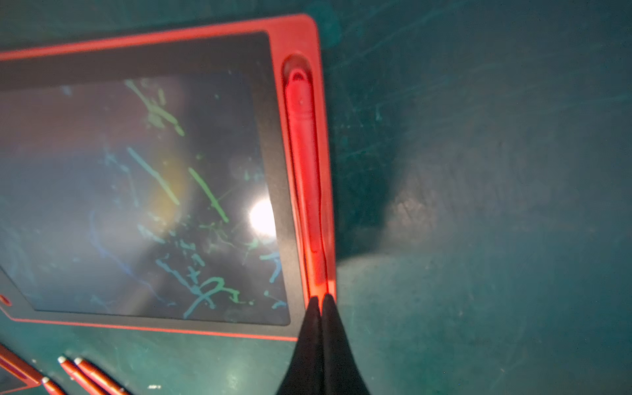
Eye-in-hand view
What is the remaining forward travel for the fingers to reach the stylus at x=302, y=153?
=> around 1.3 centimetres
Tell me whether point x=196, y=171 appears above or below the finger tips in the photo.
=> above
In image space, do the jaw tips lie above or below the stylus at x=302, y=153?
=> below
